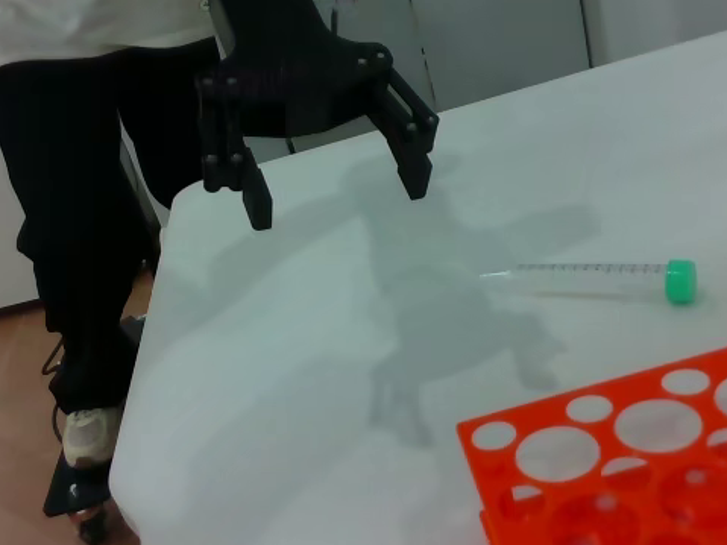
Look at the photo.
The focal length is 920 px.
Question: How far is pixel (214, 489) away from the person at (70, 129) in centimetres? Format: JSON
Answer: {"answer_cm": 98.7}

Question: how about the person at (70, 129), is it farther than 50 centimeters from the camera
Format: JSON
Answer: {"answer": true}

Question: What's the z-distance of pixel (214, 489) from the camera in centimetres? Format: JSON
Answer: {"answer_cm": 44.6}

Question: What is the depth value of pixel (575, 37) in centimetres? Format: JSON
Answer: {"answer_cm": 207.0}

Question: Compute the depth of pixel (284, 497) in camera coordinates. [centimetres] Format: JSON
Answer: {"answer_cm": 42.9}

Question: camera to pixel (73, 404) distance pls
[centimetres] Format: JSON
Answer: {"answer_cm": 176.5}

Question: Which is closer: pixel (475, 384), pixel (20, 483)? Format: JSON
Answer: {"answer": "pixel (475, 384)"}

